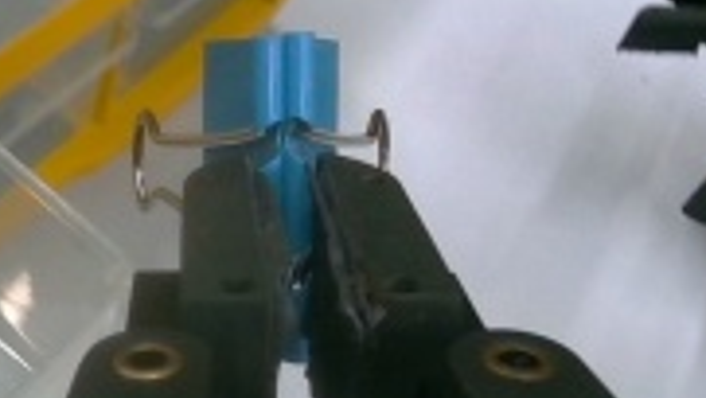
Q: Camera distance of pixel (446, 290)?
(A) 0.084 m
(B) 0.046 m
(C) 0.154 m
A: A
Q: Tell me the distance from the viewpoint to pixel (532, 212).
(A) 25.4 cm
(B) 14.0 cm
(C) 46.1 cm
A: C
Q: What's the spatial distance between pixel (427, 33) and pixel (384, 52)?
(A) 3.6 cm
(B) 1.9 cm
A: A
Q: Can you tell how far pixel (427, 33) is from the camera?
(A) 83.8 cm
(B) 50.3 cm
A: B
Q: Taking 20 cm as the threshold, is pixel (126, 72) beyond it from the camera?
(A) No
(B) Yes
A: B
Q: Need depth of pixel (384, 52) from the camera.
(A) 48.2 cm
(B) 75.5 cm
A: A
